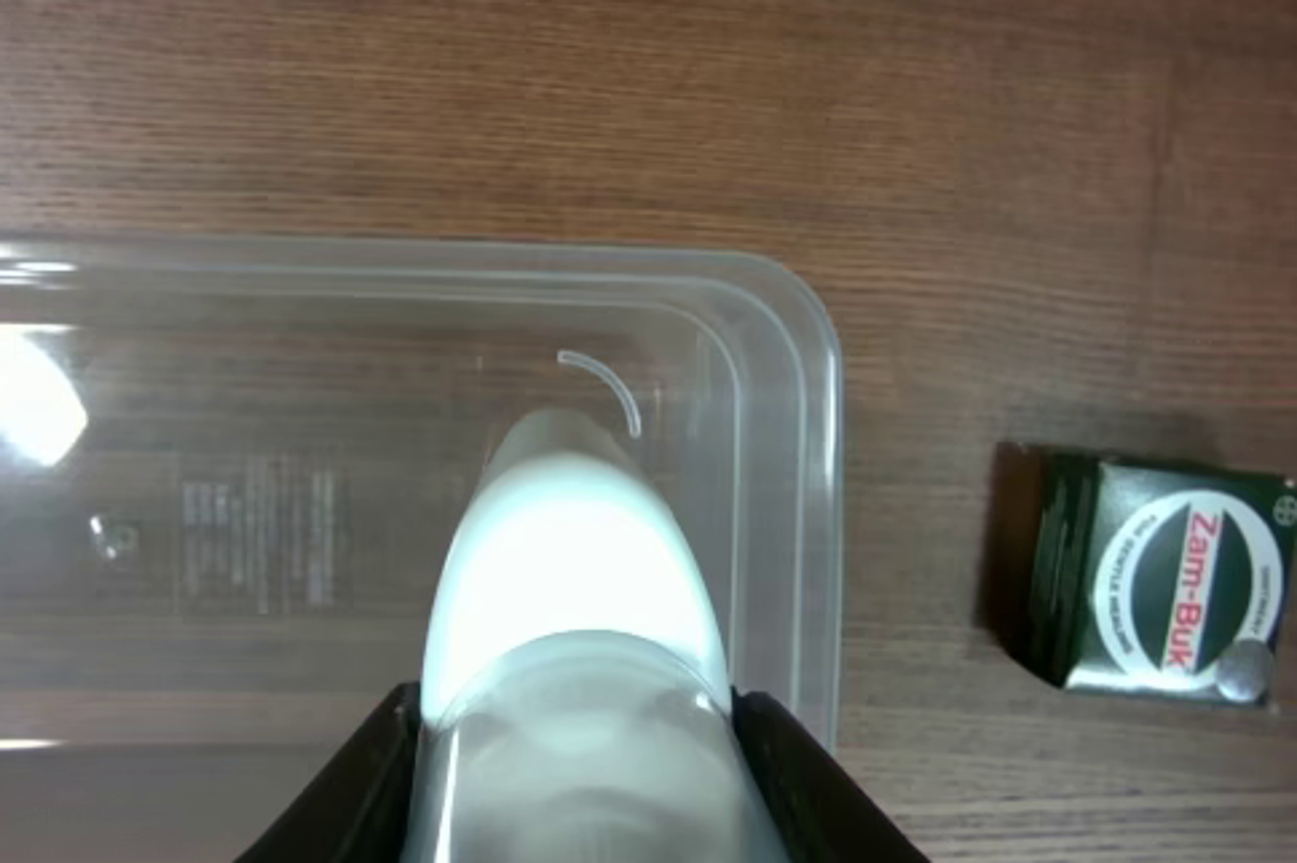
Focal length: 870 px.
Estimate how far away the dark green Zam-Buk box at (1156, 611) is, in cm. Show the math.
Real span ≈ 6.2 cm
Edges: (1147, 692), (1174, 466)
Span in pixels = √((1174 − 1147)² + (692 − 466)²) = 228 px
Distance = focal length × real span ÷ span in pixels = 870 × 6.2 ÷ 228 = 23.7 cm
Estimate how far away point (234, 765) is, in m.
0.234
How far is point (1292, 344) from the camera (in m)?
0.260
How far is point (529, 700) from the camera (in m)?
0.084
